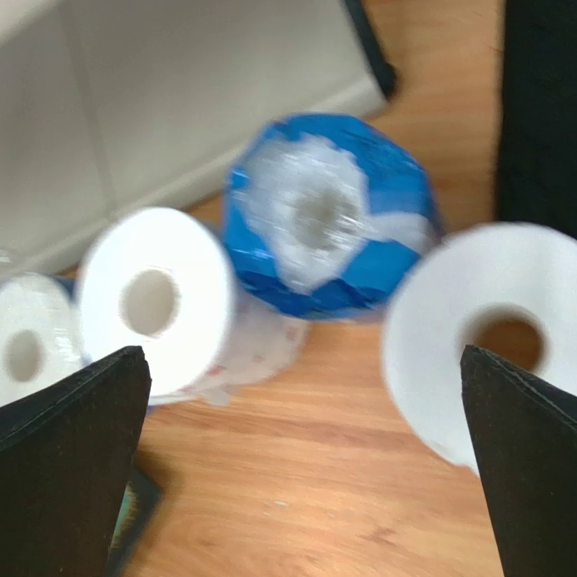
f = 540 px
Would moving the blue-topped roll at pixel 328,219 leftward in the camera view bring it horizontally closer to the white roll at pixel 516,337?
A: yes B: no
B: no
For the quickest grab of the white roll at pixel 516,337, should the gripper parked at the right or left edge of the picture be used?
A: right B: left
A: right
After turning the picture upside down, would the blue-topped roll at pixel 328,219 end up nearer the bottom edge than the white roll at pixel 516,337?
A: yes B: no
A: yes
